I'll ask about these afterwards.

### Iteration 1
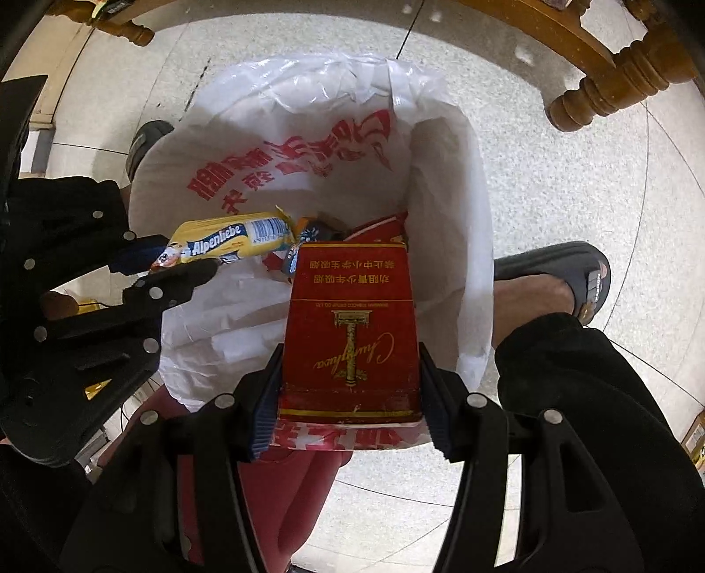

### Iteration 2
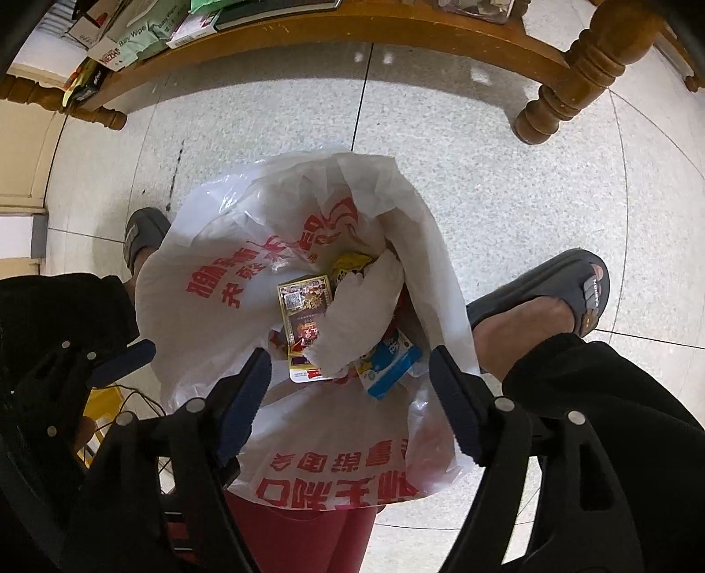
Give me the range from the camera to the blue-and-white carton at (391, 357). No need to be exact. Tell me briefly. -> 24 cm from the camera.
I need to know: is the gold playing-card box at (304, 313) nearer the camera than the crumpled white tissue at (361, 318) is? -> no
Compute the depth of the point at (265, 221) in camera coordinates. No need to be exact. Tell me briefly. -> Estimated at 15 cm.
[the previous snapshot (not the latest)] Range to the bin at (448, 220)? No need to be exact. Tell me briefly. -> Maybe 13 cm.
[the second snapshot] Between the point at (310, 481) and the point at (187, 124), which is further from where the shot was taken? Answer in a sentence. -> The point at (187, 124) sits farther back.
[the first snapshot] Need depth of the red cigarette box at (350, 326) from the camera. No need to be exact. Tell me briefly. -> Close to 11 cm.
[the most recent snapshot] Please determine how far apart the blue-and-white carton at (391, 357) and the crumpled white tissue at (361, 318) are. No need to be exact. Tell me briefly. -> Looks like 5 cm.
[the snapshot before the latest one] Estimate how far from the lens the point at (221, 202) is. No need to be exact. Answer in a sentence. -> I'd estimate 22 cm.
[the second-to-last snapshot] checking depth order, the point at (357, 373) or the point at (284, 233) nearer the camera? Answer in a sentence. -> The point at (357, 373) is closer to the camera.
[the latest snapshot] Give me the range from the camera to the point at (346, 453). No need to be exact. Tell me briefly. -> Looks like 21 cm.
